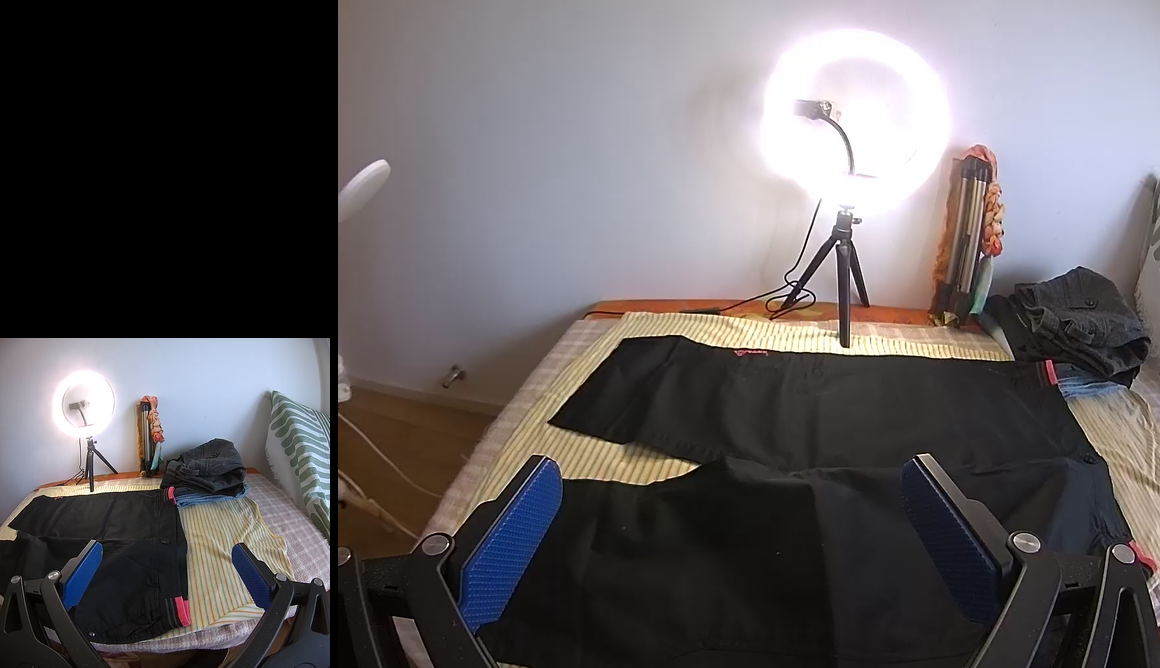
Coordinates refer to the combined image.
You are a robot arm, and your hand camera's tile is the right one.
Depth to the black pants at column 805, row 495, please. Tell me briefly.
About 29.8 cm from the camera.
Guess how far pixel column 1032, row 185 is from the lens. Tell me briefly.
Roughly 58.4 cm from the viewpoint.
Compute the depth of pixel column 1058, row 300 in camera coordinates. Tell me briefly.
It's roughly 54.7 cm from the lens.
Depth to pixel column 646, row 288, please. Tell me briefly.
73.8 cm.
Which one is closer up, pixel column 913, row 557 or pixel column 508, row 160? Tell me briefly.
Pixel column 913, row 557 is closer.
